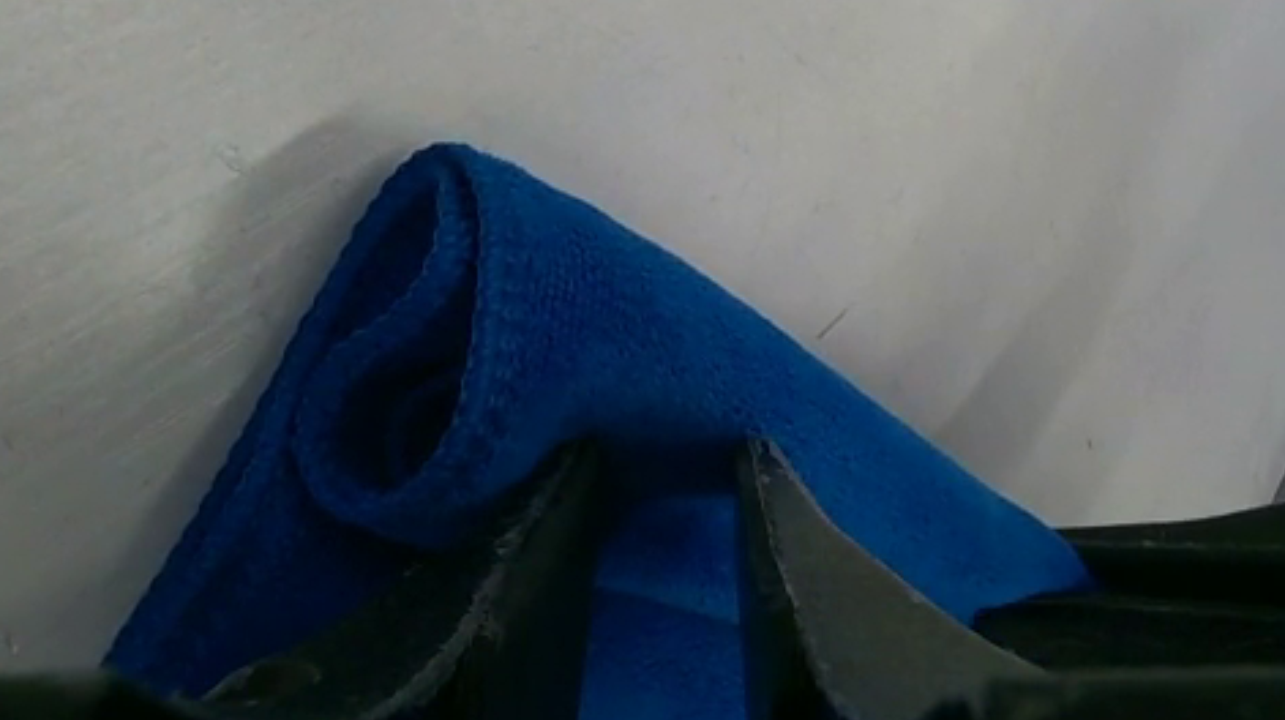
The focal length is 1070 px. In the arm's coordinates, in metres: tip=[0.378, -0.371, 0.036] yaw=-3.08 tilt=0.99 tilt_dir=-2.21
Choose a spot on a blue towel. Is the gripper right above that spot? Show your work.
Blue towel: at (492, 320)
Going straight down, the gripper lands at: (665, 448)
Gap right in the image ≈ -0.027 m
Gap up in the image ≈ 0.022 m
Image right, in the arm's axes = (cos(yaw), sin(yaw)) = (cos(-3.08), sin(-3.08)) = (-0.998, -0.062)
Image up, in the arm's axes = (-sin(yaw), cos(yaw)) = (0.062, -0.998)
Move = gap right × image right + gap up × image up = -0.027 × (-0.998, -0.062) + 0.022 × (0.062, -0.998) = (0.028, -0.020) m
New position = tip + move = (0.378, -0.371) + (0.028, -0.020) = (0.406, -0.391) m
Distance to move = √(0.028² + (-0.020)²) = 0.034 m
Lined up (within 0.02 m)? 0.034 ≥ 0.02, so no
